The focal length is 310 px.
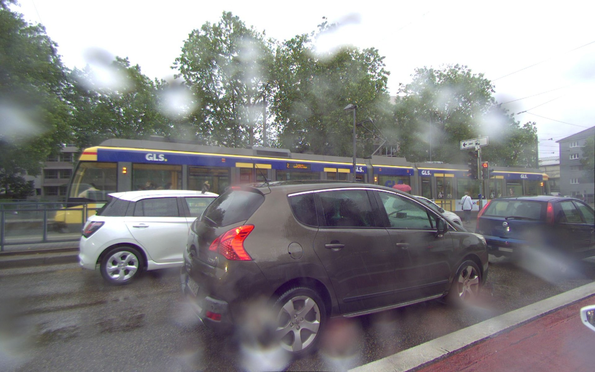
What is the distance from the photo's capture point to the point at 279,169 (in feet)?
42.8

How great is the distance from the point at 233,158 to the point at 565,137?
9309 centimetres

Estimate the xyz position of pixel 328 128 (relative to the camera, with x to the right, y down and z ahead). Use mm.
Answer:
(3132, -6093, 32590)

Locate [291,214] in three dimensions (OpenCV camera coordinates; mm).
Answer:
(-80, 234, 2811)

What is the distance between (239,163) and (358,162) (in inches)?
248

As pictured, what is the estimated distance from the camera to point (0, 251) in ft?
20.7

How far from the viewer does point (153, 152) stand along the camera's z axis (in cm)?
1056

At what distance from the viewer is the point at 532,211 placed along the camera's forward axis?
6.00 m

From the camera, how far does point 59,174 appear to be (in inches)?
370

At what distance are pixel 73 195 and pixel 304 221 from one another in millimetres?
9924

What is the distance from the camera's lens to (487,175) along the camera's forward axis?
16.0 metres

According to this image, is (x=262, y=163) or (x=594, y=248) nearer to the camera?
(x=594, y=248)

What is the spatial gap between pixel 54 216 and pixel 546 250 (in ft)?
41.8

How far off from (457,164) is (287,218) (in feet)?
61.4

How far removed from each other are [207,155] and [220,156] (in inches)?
18.2

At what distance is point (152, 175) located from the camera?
34.5 feet

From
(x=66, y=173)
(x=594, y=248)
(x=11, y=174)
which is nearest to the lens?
(x=594, y=248)

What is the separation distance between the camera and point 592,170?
6012cm

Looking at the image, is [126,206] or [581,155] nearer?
[126,206]

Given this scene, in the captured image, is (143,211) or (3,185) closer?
(143,211)

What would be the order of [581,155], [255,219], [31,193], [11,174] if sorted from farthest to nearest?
[581,155] → [31,193] → [11,174] → [255,219]

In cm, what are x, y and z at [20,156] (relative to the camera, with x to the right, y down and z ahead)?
(-2477, -273, 2711)

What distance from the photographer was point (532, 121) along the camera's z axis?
6822cm
